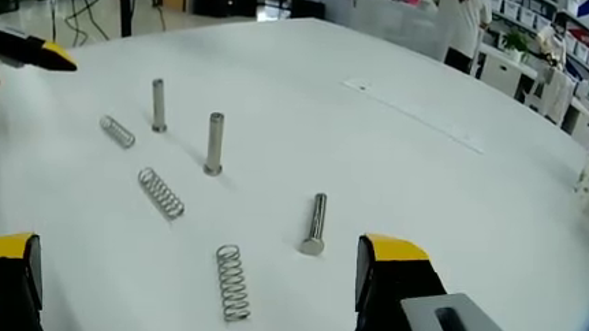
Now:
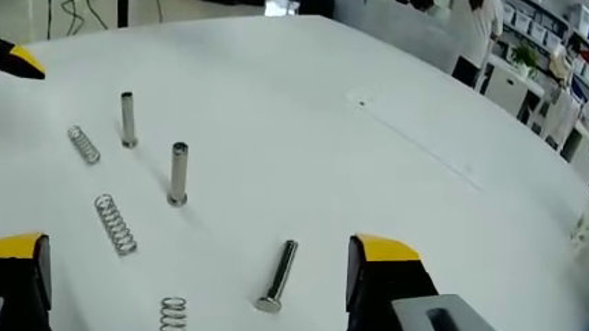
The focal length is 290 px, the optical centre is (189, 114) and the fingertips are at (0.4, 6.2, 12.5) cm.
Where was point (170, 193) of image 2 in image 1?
[206, 164]
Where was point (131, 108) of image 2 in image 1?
[162, 95]
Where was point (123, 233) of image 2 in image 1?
[170, 199]
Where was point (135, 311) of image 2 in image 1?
[189, 267]
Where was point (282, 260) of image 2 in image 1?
[315, 210]
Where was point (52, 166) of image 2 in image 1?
[86, 154]
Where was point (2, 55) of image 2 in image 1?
[34, 50]
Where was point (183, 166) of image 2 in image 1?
[219, 135]
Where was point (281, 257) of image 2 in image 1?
[314, 208]
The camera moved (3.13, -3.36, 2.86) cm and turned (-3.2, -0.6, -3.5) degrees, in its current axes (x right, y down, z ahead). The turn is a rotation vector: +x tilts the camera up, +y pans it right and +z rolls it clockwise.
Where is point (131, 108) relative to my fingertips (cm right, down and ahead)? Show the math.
In image 1: (162, 95)
Lens distortion: small
Without the rotation = (162, 95) rotated by (3.2, 0.6, 3.5) degrees = (167, 77)
Disparity in x = 167 - 131 = 36 px
Pixels from centre = 167 - 189 = -22 px
Depth = (focal length * move right - pixels from centre * move ahead) / disparity = (290 * 3.13 - (-22) * 2.86) / 36 = (907.7 - (-62.92)) / 36 = 970.62 / 36 = 27.0 cm
Right of the camera = (x - centre x) * depth / focal length = (131 - 189) * 27.0 / 290 = -5.4 cm
Down from the camera = (y - centre y) * depth / focal length = (108 - 114) * 27.0 / 290 = -0.6 cm
Offset = (right, down, depth) - fingertips = (-5.4, -0.6, 27.0) - (0.4, 6.2, 12.5) = (-5.8, -6.8, 14.5) cm
Would the fingertips close on that exact spot? no
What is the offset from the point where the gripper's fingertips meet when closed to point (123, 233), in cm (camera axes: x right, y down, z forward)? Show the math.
In image 1: (170, 199)
Lens distortion: too large to triangulate
Depth by eye ~ 19.7 cm
Right of the camera ~ -4.8 cm
Down from the camera ~ 8.8 cm
Offset = (right, down, depth) - fingertips = (-4.8, 8.8, 19.7) - (0.4, 6.2, 12.5) = (-5.2, 2.6, 7.2) cm
Would the fingertips close on that exact spot? no
